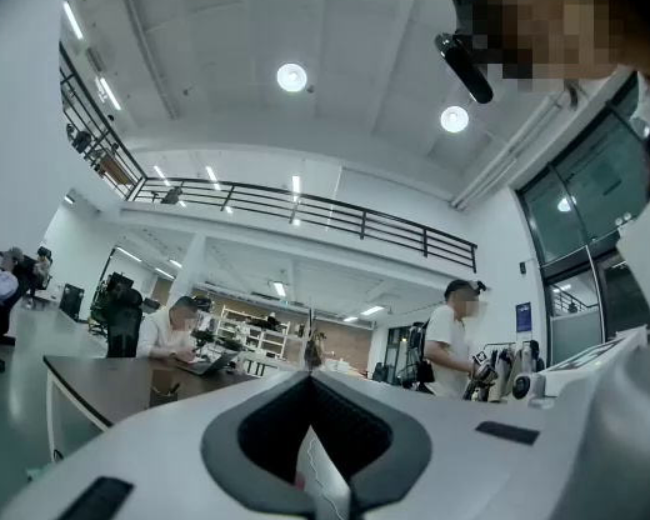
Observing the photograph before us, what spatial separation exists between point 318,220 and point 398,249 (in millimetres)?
1471

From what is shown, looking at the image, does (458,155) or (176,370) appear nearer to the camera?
(176,370)

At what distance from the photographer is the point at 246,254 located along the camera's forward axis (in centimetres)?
390.2

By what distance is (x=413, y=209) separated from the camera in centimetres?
405.7

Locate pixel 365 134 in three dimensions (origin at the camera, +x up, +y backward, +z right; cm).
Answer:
(312.5, -430.0, 104.0)

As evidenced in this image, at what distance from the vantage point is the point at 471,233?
3971mm

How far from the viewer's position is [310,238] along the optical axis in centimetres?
288.2

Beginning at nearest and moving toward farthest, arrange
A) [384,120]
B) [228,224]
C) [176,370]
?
[176,370]
[228,224]
[384,120]

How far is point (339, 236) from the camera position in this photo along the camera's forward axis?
2982mm

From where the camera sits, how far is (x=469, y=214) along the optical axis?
13.755 ft

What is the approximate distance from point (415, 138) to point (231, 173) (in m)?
5.422

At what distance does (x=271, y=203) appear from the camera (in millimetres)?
3456

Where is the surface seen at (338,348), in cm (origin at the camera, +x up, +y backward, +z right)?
(-301.4, -605.8, 48.8)

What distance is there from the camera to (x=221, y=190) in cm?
337.7

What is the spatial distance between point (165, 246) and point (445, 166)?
7.751 m

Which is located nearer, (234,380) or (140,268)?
(234,380)

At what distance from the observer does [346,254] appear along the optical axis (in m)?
2.967

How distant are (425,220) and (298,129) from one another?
3.600 m

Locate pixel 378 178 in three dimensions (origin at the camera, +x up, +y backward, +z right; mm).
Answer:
(1925, -4274, 1252)

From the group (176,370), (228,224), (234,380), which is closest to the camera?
(176,370)

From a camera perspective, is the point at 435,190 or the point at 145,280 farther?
the point at 145,280

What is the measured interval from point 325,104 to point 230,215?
3.515 m

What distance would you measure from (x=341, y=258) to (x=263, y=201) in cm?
186.4
